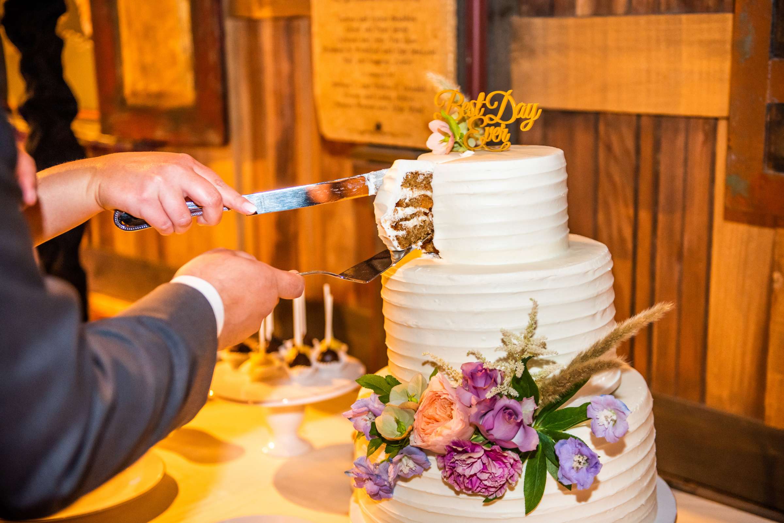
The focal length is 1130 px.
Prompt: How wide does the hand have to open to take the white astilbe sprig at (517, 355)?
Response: 5.9 centimeters.

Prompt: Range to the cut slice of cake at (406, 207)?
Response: 128.8 centimeters.

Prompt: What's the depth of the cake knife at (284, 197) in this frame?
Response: 124.0 centimeters.

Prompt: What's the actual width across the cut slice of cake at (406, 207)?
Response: 6.7 centimeters.

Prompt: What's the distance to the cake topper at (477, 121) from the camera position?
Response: 136.8 centimeters.

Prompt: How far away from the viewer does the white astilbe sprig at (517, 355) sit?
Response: 116.2 centimeters.

